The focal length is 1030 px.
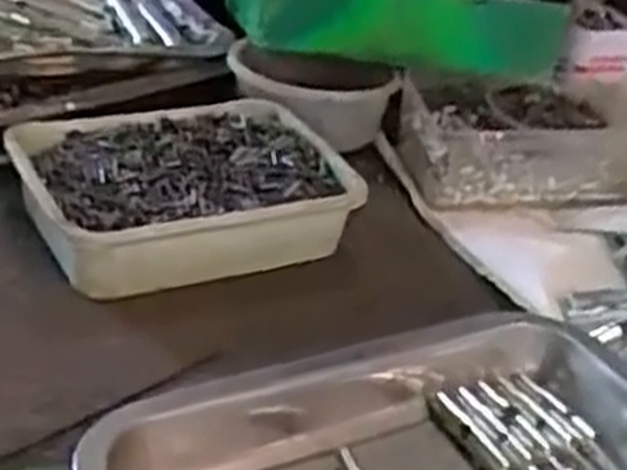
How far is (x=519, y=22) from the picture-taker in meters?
0.71

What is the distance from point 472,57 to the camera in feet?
2.38

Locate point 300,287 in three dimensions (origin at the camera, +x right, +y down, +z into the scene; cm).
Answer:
(-0.7, 2.8, 55.3)

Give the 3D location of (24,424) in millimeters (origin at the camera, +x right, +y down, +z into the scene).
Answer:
(-125, 82, 451)

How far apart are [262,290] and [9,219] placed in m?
0.14

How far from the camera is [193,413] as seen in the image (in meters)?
0.42

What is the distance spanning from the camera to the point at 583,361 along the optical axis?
0.50 metres

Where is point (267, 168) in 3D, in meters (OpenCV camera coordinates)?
(-0.027, -0.038, 0.598)

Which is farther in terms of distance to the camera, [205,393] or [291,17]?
[291,17]

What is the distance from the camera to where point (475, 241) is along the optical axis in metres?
0.61

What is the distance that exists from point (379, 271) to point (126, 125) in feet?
0.55

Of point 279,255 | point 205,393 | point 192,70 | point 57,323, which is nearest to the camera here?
point 205,393

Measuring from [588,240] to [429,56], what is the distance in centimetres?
18.4

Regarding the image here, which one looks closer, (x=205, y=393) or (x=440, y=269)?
(x=205, y=393)

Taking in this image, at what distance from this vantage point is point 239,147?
603mm

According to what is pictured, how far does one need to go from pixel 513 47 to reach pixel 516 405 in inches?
12.75

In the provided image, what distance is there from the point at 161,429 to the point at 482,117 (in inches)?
14.34

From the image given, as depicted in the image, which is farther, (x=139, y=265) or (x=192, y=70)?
(x=192, y=70)

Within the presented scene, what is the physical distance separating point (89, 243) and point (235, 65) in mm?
225

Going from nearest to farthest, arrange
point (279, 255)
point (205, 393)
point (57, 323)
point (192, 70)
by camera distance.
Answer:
1. point (205, 393)
2. point (57, 323)
3. point (279, 255)
4. point (192, 70)

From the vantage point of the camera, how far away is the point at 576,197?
2.167 feet

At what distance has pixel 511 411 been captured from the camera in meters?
0.48

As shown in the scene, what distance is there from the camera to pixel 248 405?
44.9 centimetres
